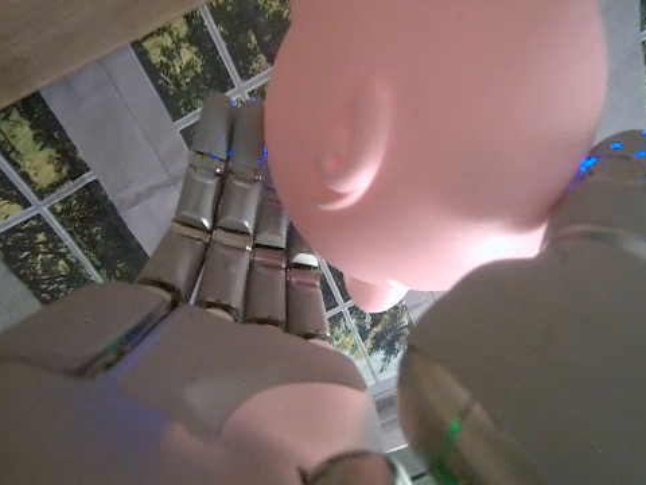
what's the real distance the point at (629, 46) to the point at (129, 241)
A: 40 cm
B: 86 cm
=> B
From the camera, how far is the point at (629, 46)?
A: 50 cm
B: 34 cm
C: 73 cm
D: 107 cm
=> A
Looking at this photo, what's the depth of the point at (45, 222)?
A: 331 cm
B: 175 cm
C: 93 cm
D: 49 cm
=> D
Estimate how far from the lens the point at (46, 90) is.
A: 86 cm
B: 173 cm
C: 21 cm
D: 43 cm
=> D
